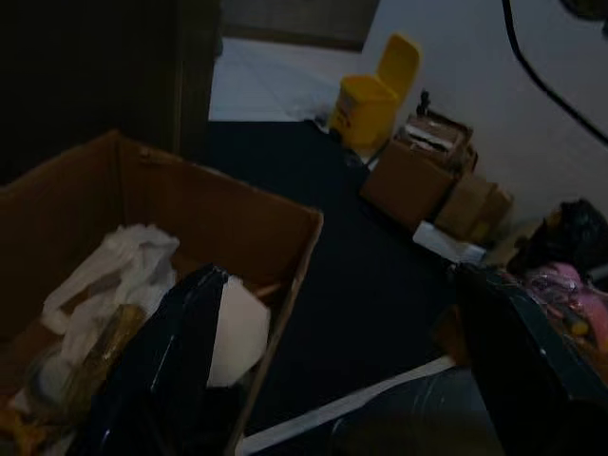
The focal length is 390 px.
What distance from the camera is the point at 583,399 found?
2.48 inches

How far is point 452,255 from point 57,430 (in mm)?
1159

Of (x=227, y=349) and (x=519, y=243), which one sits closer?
(x=227, y=349)

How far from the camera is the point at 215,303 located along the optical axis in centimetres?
10.2

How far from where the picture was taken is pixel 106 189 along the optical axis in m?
0.541

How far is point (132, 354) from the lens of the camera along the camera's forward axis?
0.073 m

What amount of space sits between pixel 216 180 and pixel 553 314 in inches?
29.29

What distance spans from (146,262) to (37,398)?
6.08 inches

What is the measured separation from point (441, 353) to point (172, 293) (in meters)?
1.113

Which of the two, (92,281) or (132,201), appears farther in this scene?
(132,201)

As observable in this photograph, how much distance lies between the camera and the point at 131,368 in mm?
70

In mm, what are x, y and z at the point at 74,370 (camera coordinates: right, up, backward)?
(-213, -131, -346)

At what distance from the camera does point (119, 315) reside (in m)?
0.348

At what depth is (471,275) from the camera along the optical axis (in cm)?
9.9

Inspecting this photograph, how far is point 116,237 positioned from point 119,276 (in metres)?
0.041

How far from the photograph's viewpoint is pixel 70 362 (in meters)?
0.347

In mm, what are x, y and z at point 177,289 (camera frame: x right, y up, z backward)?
(-32, -15, -93)

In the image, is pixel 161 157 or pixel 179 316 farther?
pixel 161 157

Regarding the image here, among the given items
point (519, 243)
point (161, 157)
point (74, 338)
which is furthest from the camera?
point (519, 243)

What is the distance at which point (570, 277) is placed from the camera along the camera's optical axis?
87.2cm

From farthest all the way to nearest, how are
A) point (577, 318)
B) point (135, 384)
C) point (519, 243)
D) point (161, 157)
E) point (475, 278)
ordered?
point (519, 243)
point (577, 318)
point (161, 157)
point (475, 278)
point (135, 384)

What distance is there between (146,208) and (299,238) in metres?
0.235

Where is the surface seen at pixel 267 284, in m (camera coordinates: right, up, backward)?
(-0.065, -0.091, -0.599)
